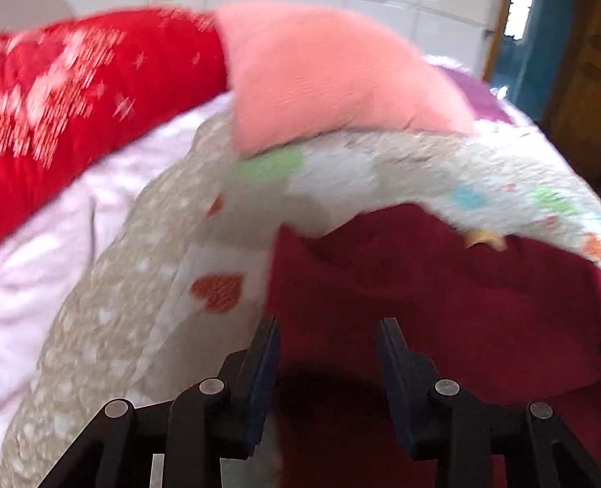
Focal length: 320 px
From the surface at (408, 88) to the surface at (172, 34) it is 0.392 m.
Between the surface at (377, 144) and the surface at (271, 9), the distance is 0.312 m.
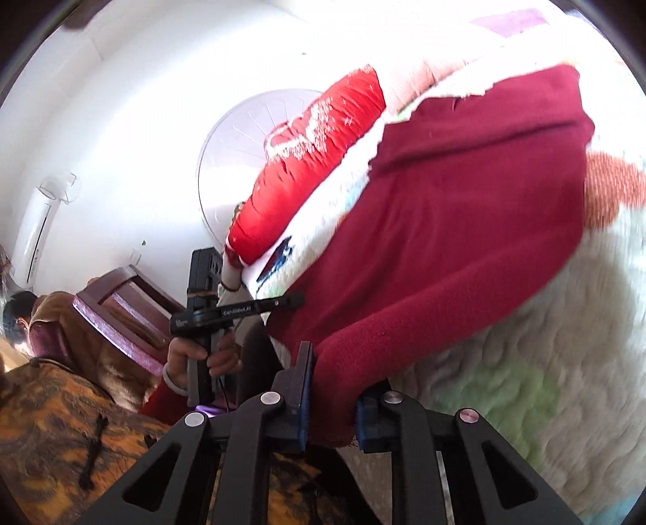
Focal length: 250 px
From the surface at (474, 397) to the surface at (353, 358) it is 0.083 m.
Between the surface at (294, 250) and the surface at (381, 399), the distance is 0.495 m.
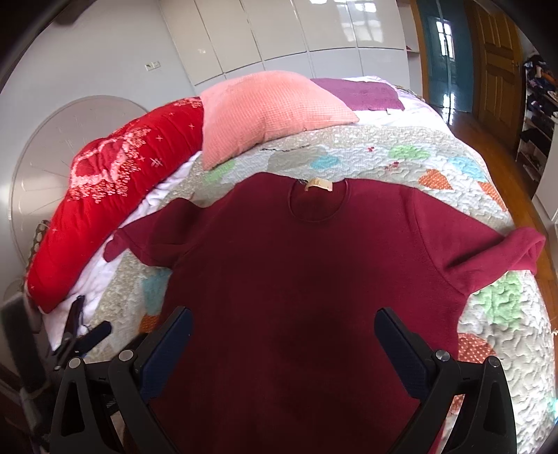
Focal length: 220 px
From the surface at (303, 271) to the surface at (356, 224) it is 0.095 m.
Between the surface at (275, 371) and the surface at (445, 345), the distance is 0.165 m.
